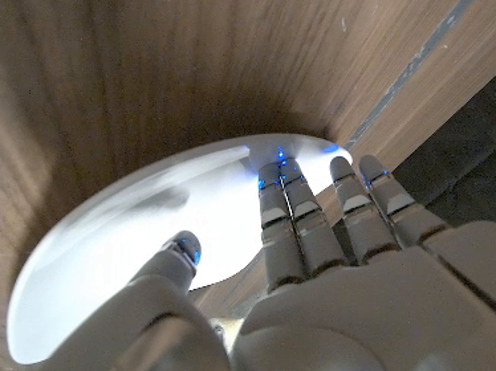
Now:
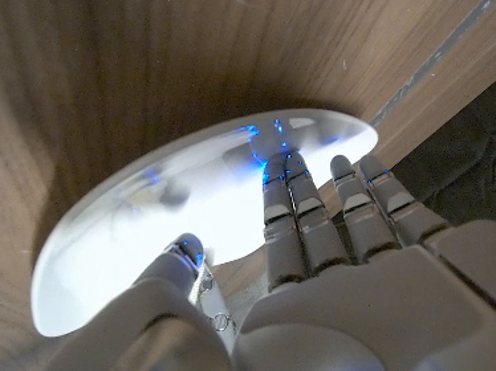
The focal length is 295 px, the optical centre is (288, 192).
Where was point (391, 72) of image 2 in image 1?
[403, 32]
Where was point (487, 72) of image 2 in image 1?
out of view
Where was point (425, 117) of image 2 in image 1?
[439, 95]
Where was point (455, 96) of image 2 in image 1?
[473, 69]
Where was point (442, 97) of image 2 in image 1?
[458, 70]
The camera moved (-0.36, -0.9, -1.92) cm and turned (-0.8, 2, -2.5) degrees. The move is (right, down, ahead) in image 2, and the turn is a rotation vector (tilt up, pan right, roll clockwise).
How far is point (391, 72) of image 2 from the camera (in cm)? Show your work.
In image 1: (403, 32)
Lens distortion: small, but non-square pixels can throw off triangulation
Depth: about 15.7 cm
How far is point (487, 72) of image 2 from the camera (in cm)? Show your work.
In image 1: out of view, so can't triangulate
Depth: about 24.5 cm
